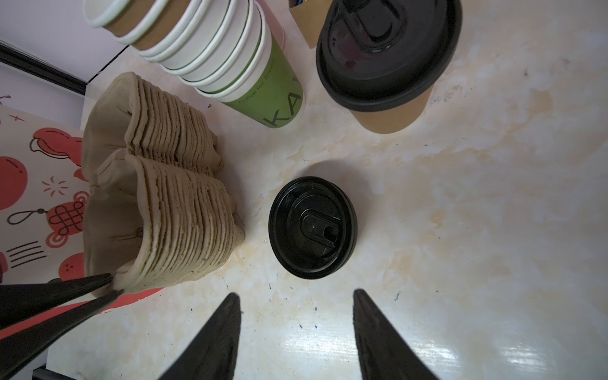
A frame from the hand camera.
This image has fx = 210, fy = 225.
Does the spot at pixel x=380, y=358 appear deeper in the image than the spot at pixel x=459, y=323? (Y/N)
N
Which is farther away in this picture, the spot at pixel x=361, y=19 or the spot at pixel x=127, y=194?
spot at pixel x=127, y=194
If I'm looking through this camera, how far away is the loose black lid located at x=312, y=227 (mm)? Just the number.
222
Kindly provide the distance between the loose black lid located at x=312, y=227 and the spot at pixel x=366, y=321. [mm] Just the number.
141
Depth estimate for the spot at pixel x=366, y=321, please. [mm] Just the number.
82
How far into the scene is the spot at pixel x=338, y=295, counting from the camera (mm)? Just the number.
216
Could you work out the distance between the spot at pixel x=127, y=194 and the spot at pixel x=459, y=323 (mm)? Just the number.
321
Work out how far the spot at pixel x=491, y=74 is from the camera's viewpoint. [mm] Just the number.
187
